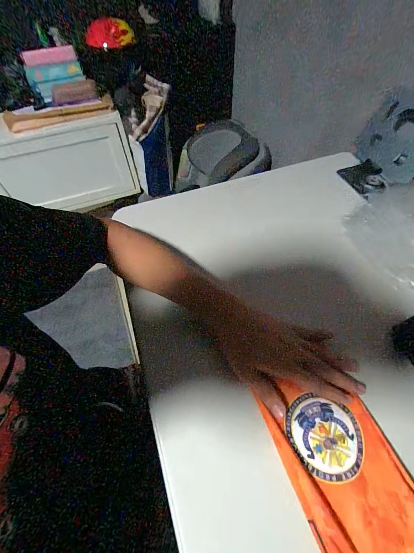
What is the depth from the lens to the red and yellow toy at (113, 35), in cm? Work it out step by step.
Edges: (85, 32), (134, 36)
True size across the line of sight: about 17.6 cm
Apparent size = sqrt((134 - 85)^2 + (36 - 32)^2) = 49 px
Focal length: about 260 px
Depth = focal length * true size / apparent size = 260 * 17.6 / 49 = 93.4 cm
